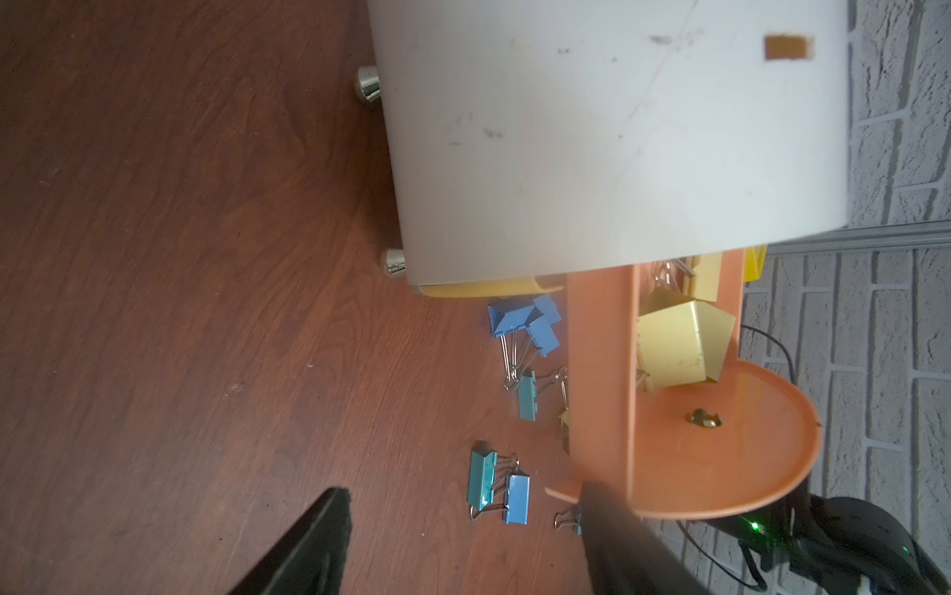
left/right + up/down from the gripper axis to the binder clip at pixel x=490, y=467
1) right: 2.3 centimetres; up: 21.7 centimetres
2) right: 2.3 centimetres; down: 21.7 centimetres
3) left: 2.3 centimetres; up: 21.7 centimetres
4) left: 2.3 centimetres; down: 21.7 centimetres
2
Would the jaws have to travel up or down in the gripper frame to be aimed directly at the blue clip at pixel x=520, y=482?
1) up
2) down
2
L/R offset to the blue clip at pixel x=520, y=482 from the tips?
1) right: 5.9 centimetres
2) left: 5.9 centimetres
1
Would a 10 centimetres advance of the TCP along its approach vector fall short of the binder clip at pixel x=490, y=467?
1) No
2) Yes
2
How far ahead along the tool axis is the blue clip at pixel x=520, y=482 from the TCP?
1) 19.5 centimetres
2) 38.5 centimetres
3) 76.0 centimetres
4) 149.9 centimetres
1
